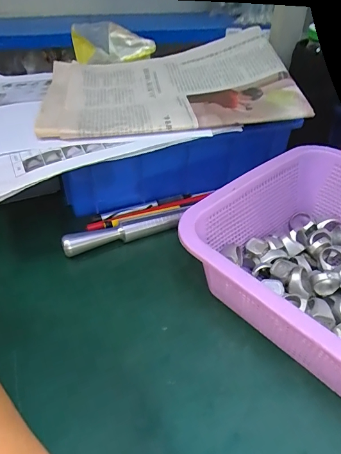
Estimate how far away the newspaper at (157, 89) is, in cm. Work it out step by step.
Edge pixels: (34, 124), (305, 96)
Physical size ~ 31.6 cm
Size in the image = sqrt((305 - 34)**2 + (124 - 96)**2) = 272 px
Focal length ~ 360 px
Distance from the camera = focal length * physical size / size in the image = 360 * 31.6 / 272 = 41.8 cm
